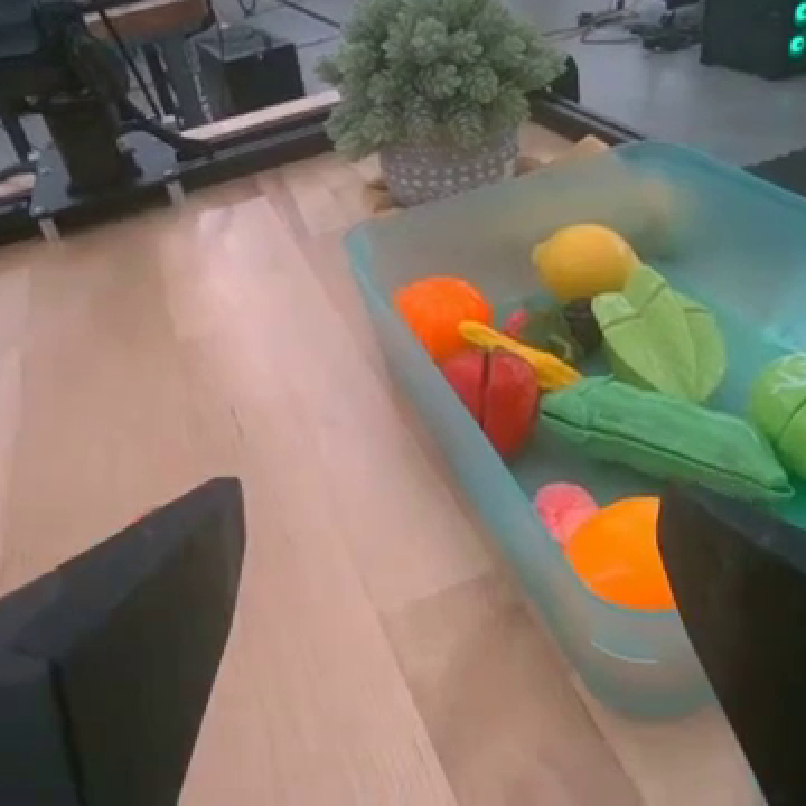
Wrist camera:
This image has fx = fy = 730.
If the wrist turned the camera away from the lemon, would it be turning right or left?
left
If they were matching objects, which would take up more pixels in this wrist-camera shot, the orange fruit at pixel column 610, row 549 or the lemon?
the orange fruit
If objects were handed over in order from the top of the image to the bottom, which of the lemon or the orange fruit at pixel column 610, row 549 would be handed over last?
the orange fruit
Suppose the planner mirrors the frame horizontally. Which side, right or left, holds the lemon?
left
